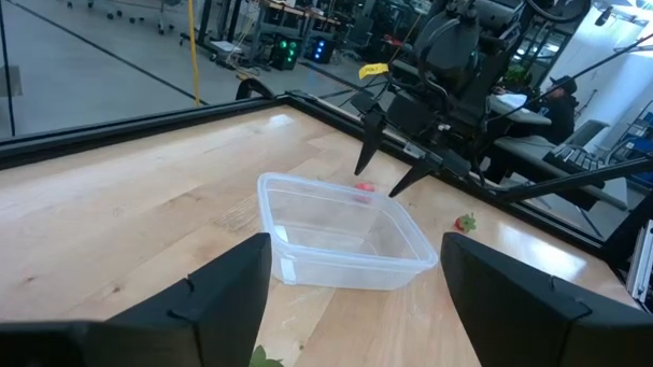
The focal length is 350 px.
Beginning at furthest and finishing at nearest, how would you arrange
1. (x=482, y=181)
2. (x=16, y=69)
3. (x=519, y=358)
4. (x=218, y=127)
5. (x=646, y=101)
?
(x=646, y=101) → (x=16, y=69) → (x=482, y=181) → (x=218, y=127) → (x=519, y=358)

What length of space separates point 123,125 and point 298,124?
335 millimetres

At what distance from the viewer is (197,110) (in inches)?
21.68

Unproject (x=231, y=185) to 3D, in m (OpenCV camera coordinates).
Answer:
(-0.113, 0.003, 0.418)

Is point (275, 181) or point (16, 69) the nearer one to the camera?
point (275, 181)

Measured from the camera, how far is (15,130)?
5.455 feet

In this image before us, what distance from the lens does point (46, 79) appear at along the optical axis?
220.9cm

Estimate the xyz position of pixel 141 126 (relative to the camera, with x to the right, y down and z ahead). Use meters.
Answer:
(-0.234, -0.072, 0.440)

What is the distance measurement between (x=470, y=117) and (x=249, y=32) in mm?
3903

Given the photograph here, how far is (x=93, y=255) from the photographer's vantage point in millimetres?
266

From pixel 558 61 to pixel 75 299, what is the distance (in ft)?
15.65

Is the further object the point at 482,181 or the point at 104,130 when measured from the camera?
the point at 482,181

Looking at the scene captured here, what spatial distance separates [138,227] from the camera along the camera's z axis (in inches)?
12.10

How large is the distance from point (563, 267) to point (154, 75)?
307.5 cm

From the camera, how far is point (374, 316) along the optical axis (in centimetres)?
31.2

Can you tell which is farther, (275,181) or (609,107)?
(609,107)

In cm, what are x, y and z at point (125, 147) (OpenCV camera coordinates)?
(-23.6, -4.2, 40.8)

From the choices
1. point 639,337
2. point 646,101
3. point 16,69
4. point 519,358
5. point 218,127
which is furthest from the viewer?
point 646,101

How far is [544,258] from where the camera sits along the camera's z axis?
0.56 m

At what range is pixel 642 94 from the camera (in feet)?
11.91

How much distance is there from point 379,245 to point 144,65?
10.646 ft

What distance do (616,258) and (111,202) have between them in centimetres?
80.8

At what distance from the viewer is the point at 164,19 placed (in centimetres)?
413.2
